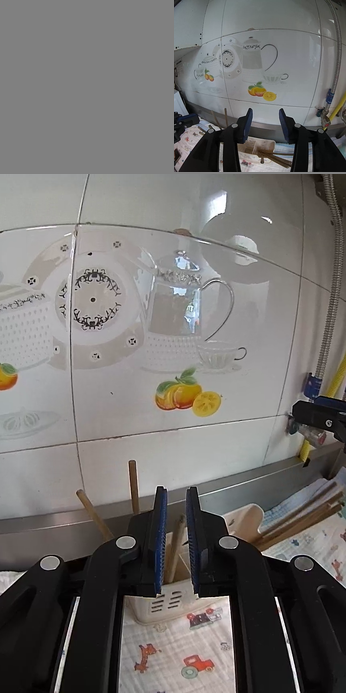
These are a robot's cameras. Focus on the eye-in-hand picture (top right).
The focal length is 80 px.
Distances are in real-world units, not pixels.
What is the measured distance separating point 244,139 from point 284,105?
0.770ft

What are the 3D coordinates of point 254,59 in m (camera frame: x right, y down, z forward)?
(-0.016, -0.082, 0.239)

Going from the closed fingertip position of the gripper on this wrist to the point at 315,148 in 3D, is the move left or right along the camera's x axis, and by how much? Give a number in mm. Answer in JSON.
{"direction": "right", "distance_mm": 42}

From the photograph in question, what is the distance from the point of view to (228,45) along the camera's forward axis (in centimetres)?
24.0

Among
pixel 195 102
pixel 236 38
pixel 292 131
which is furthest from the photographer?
pixel 195 102

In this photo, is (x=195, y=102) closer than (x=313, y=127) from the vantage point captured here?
No

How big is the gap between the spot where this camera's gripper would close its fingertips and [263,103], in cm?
16.6

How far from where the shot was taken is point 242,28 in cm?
20.9

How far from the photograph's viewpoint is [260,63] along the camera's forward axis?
0.24 meters

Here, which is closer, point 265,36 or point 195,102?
point 265,36

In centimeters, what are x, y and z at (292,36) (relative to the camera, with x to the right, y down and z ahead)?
(9.0, -14.2, 18.5)

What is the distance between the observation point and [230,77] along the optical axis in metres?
0.28

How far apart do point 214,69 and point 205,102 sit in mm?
241

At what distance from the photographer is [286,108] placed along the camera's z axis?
277mm

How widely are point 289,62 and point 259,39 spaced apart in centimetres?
11.2

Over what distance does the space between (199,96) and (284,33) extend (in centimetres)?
53.0

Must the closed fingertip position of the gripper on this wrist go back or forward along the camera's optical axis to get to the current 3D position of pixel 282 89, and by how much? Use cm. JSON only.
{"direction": "forward", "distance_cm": 12.7}

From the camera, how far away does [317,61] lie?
0.19m

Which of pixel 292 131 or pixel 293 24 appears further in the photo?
pixel 293 24

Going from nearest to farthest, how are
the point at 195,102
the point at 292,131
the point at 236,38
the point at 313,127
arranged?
the point at 292,131, the point at 236,38, the point at 313,127, the point at 195,102

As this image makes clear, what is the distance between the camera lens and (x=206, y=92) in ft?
1.18

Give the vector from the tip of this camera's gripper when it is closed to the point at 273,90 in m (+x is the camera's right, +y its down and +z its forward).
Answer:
(0.035, -0.028, 0.136)

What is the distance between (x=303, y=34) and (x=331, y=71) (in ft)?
0.48

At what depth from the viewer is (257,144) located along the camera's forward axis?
0.24 meters

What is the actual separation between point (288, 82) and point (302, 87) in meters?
0.05

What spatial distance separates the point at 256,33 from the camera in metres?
0.21

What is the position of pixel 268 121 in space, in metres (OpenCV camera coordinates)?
(0.036, 0.150, 0.322)
